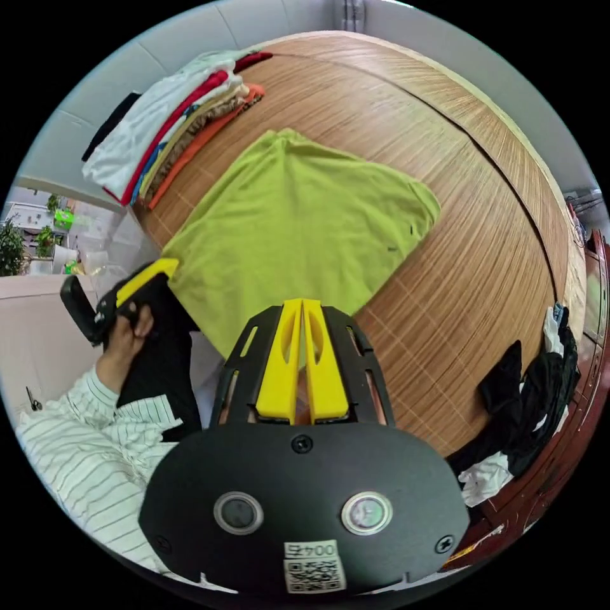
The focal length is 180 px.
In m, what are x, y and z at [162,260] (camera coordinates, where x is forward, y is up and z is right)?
(0.228, 0.083, -0.239)

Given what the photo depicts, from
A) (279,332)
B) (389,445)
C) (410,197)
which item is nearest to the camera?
(389,445)

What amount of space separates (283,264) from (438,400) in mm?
356

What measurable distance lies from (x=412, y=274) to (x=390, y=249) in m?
0.057

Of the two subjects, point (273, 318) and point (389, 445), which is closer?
point (389, 445)

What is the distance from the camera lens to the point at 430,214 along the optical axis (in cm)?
19.4

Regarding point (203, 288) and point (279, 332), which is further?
point (203, 288)

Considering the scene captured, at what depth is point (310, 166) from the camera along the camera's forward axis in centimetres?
21.8

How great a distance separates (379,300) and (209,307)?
0.824 feet

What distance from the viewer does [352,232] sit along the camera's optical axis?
22.0 cm

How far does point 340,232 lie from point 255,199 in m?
0.134

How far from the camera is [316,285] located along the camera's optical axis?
0.231m

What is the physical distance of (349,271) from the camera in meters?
0.226

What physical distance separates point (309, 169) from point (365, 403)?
0.294 metres

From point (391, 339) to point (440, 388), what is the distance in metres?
0.149

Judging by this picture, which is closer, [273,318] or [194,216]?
[273,318]

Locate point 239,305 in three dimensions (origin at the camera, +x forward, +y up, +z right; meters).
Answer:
(0.238, 0.007, -0.095)

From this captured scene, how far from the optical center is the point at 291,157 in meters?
0.218

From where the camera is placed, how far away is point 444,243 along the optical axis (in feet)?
0.740

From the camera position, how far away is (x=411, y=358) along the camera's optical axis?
0.245m

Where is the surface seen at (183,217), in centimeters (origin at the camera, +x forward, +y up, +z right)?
(24.5, 16.6, -22.2)

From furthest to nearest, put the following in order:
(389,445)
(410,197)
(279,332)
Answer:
(410,197) > (279,332) > (389,445)

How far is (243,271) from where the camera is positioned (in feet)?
0.767
